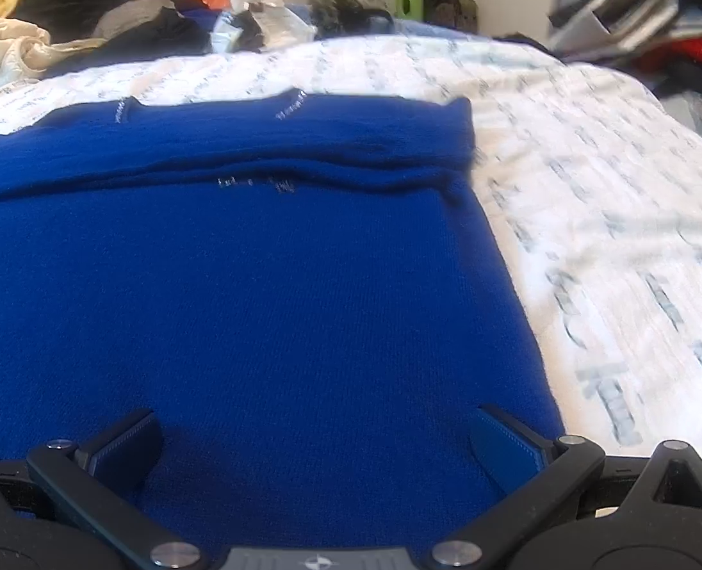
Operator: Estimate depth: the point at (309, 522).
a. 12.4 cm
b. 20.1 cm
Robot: a.
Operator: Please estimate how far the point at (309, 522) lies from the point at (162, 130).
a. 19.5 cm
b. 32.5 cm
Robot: b.
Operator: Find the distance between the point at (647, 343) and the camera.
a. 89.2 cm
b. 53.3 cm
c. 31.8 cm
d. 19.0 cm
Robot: d.
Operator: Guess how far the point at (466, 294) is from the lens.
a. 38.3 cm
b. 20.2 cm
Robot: b.
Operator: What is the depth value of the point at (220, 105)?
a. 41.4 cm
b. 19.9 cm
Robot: a.
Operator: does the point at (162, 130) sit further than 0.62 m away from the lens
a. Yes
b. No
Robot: b.
